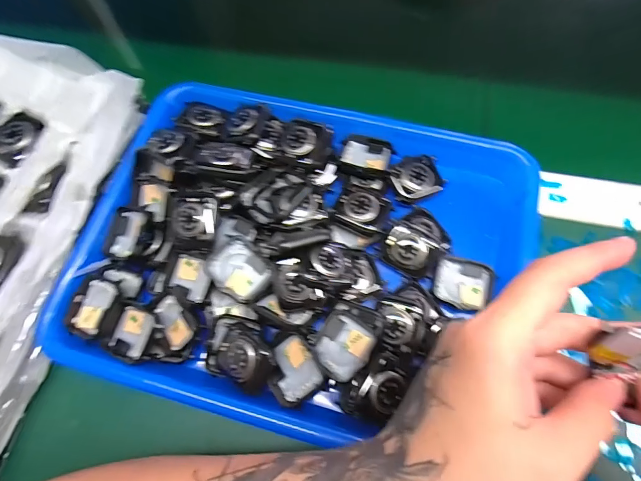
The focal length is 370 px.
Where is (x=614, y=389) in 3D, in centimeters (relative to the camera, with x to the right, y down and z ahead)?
(13.3, 6.7, 16.0)

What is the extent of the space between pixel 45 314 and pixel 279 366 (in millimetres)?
171

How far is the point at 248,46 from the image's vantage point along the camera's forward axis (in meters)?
0.986

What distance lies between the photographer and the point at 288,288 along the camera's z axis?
0.872 feet

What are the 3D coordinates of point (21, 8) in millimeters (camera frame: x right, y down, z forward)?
(-507, -395, 660)

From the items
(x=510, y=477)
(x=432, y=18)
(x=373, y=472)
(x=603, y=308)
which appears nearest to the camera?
(x=510, y=477)

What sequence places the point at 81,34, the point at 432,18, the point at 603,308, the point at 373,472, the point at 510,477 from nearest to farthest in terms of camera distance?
the point at 510,477
the point at 373,472
the point at 603,308
the point at 81,34
the point at 432,18

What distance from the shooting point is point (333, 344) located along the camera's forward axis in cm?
26.6

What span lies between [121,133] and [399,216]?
0.782ft

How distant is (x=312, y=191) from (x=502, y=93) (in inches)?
38.81

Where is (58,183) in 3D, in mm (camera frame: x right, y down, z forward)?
(-198, -43, 293)

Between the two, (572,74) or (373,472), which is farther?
(572,74)

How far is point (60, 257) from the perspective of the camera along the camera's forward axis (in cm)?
28.3

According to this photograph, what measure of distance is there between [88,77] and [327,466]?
34.0 centimetres

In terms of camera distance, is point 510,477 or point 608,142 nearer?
point 510,477

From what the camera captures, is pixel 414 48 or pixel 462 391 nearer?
pixel 462 391

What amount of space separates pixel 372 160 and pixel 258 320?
0.160 metres

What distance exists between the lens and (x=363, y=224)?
0.933 ft

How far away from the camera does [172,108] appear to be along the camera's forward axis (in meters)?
0.333

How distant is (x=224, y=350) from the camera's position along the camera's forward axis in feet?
0.856

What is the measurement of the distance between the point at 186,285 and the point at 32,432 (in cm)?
15.1

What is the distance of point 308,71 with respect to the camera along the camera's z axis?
104.7 centimetres

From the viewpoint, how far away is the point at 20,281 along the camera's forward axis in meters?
0.262
